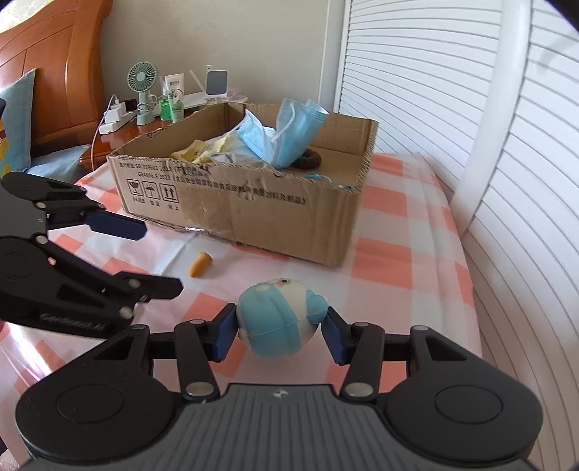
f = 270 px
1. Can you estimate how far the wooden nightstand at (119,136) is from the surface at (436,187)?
around 81.8 cm
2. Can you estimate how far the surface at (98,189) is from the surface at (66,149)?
around 67.1 cm
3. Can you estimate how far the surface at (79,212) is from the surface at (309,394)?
around 19.9 cm
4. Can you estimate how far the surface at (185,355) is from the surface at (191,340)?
around 1.1 cm
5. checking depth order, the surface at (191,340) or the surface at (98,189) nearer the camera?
the surface at (191,340)
